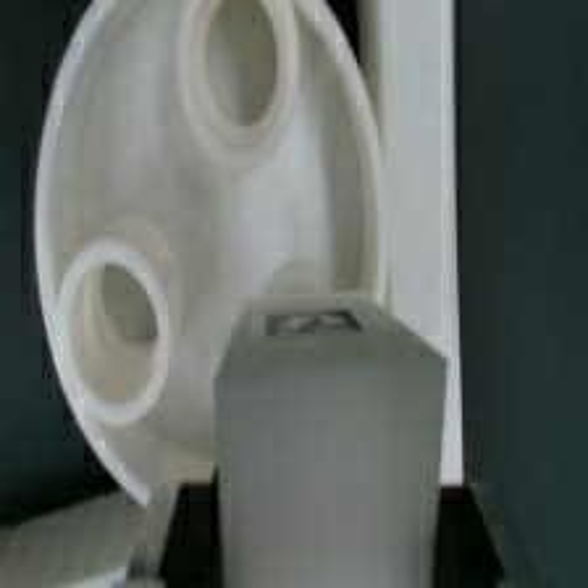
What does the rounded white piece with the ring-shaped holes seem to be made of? Hard white plastic
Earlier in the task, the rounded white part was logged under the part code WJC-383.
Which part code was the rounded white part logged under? It was logged under the part code WJC-383.
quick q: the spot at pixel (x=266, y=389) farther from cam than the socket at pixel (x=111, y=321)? no
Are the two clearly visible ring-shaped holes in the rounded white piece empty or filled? Both of them look empty, with nothing inserted.
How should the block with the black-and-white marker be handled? Grip it firmly by its flat sides and keep the printed marker uncovered.
